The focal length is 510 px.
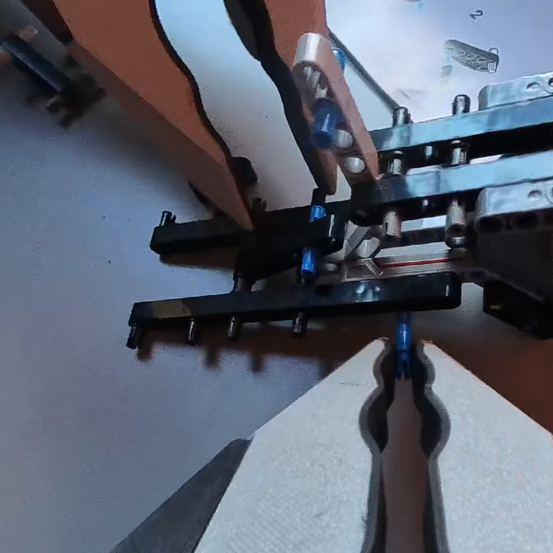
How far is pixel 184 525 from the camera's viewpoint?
0.253 ft

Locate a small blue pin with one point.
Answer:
[403, 347]

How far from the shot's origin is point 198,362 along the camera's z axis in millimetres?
188

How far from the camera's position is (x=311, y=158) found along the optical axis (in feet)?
0.603

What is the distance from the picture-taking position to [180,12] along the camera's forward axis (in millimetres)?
296

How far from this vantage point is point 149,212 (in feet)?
0.764

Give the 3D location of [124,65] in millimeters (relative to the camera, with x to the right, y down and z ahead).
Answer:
(-36, -52, 166)

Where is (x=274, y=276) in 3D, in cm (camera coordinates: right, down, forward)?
(0.1, 0.2, 18.9)

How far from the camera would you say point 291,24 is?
0.171 metres

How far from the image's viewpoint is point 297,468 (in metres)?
0.086

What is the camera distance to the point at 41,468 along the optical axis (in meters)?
0.185
